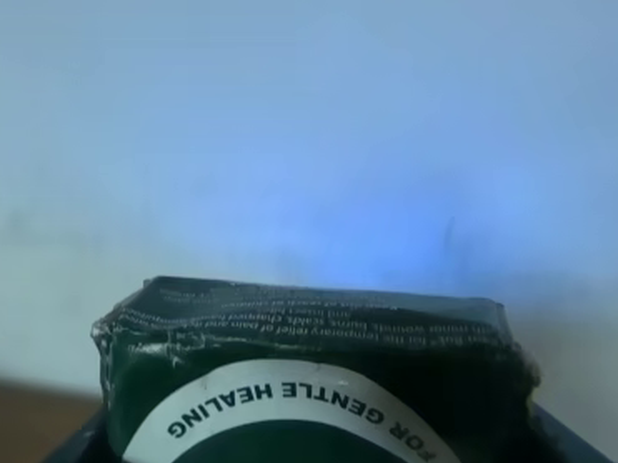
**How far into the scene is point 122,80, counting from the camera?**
Approximately 0.184 meters.

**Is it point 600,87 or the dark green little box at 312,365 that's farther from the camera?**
Point 600,87.

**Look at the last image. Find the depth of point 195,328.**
Approximately 0.075 meters.

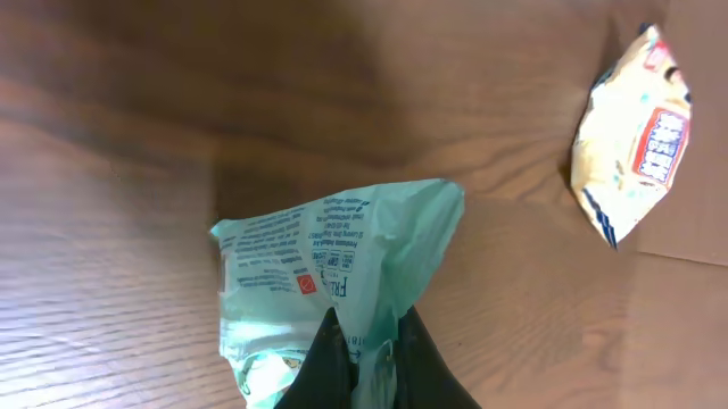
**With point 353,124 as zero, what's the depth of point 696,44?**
Approximately 0.305 meters.

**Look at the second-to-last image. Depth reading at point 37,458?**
Approximately 0.323 meters.

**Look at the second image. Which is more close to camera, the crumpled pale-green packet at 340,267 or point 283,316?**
The crumpled pale-green packet at 340,267.

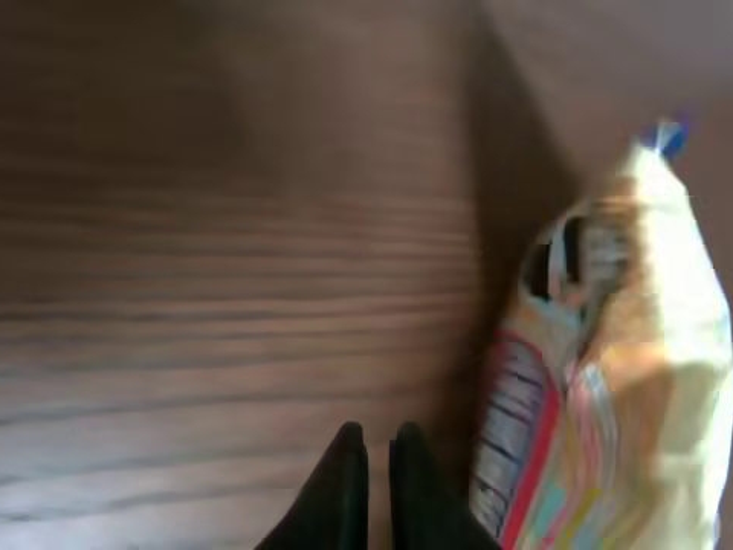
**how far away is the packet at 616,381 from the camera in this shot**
Approximately 0.148 meters.

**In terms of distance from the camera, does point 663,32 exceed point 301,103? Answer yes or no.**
Yes.

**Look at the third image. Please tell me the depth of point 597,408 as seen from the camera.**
Approximately 0.150 meters.

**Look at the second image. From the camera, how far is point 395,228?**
Approximately 0.080 meters.

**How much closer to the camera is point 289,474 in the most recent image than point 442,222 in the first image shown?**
0.028 meters.

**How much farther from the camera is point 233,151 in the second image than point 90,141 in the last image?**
0.042 meters.

